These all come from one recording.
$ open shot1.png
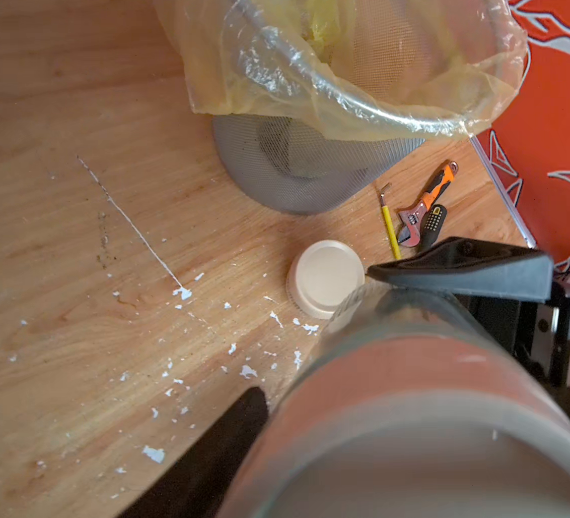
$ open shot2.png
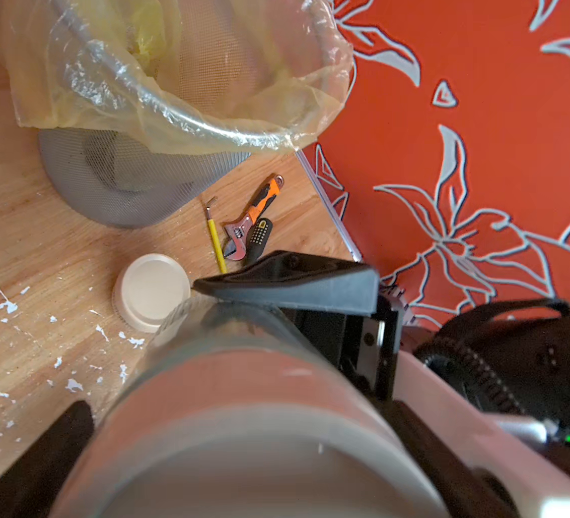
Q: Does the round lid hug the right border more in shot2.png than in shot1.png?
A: No.
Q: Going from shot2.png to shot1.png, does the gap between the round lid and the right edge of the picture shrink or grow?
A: Shrink.
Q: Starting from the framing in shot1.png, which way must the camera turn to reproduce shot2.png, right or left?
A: Right.
